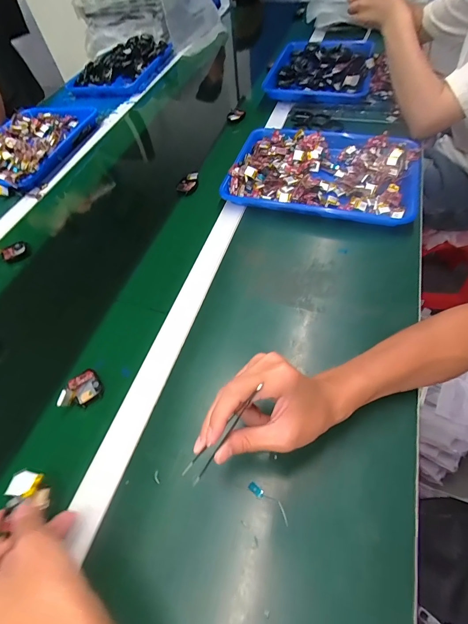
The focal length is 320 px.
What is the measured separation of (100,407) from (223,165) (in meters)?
0.791

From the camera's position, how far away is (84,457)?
0.357m

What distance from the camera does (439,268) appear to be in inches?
54.50

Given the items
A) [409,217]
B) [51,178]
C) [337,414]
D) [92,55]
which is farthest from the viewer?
[92,55]

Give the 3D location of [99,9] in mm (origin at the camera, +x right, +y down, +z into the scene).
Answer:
(-431, -972, 1040)

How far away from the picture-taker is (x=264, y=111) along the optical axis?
83.2cm

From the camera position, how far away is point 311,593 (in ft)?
0.945

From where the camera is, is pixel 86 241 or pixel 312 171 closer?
pixel 312 171

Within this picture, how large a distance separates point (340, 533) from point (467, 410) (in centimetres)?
71.9

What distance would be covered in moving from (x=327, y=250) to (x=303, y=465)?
1.053 feet

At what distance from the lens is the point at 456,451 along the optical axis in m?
0.850

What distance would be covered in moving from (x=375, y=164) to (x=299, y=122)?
266 mm

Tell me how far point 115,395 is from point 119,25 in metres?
1.257

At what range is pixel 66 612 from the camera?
22.7 cm

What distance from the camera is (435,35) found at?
897mm

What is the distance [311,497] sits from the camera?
1.081ft

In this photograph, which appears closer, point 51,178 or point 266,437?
point 266,437

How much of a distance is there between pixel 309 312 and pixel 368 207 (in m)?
0.235

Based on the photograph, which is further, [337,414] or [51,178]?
[51,178]

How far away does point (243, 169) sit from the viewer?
0.602 m

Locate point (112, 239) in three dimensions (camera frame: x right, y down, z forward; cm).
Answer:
(-57.8, -34.3, 154.1)

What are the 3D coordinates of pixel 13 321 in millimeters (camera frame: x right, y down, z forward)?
(-922, 38, 1353)

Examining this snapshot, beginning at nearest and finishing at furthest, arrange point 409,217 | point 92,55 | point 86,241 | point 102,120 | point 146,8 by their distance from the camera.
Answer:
1. point 409,217
2. point 102,120
3. point 146,8
4. point 92,55
5. point 86,241
